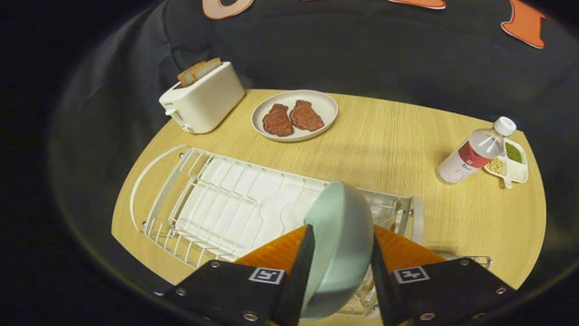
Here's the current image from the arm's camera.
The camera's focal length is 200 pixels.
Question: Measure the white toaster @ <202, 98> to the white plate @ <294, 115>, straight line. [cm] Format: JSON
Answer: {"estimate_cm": 23.5}

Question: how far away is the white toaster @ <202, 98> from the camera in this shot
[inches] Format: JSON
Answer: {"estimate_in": 17.1}

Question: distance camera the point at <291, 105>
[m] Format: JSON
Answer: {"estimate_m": 0.484}

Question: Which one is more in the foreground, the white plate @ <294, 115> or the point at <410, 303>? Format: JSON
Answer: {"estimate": "point at <410, 303>"}

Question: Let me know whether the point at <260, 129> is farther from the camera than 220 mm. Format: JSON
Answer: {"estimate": true}

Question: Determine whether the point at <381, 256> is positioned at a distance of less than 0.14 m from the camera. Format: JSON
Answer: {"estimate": true}

